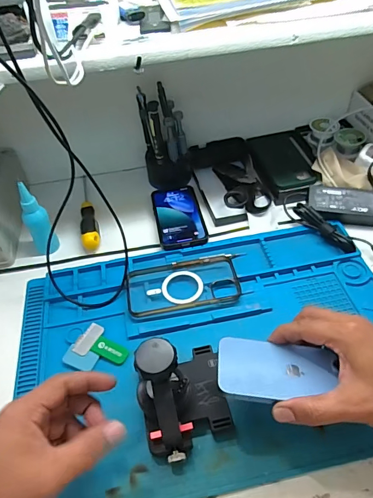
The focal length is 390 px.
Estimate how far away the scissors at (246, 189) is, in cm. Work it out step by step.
Edge pixels: (242, 158), (262, 214)
Actual span across the view ≈ 10.4 cm
Span in the image = sqrt((262 - 242)^2 + (214 - 158)^2) = 59 px
Distance from the camera = focal length * actual span / span in the image = 390 * 10.4 / 59 = 68.7 cm
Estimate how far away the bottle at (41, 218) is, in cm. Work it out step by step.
Edge pixels: (18, 181), (52, 253)
Actual span across the view ≈ 11.9 cm
Span in the image = sqrt((52 - 18)^2 + (253 - 181)^2) = 80 px
Distance from the camera = focal length * actual span / span in the image = 390 * 11.9 / 80 = 58.0 cm
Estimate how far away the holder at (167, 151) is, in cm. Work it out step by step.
Edge pixels: (158, 82), (178, 188)
Actual span across the view ≈ 18.6 cm
Span in the image = sqrt((178 - 158)^2 + (188 - 82)^2) = 108 px
Distance from the camera = focal length * actual span / span in the image = 390 * 18.6 / 108 = 67.2 cm
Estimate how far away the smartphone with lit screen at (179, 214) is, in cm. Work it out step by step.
Edge pixels: (173, 190), (185, 248)
Actual span across the view ≈ 9.7 cm
Span in the image = sqrt((185 - 173)^2 + (248 - 190)^2) = 59 px
Distance from the camera = focal length * actual span / span in the image = 390 * 9.7 / 59 = 64.1 cm
